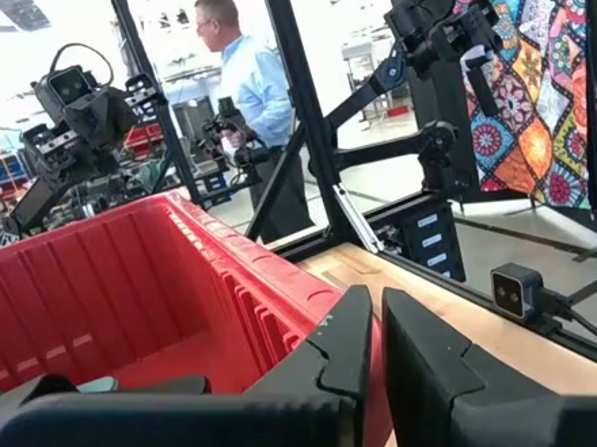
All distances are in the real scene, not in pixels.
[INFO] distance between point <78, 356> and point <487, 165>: 3.42 m
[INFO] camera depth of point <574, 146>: 2.45 m
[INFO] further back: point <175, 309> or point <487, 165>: point <487, 165>
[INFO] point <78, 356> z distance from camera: 0.58 m
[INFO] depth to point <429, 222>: 0.91 m
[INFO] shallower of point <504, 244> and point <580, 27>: point <580, 27>
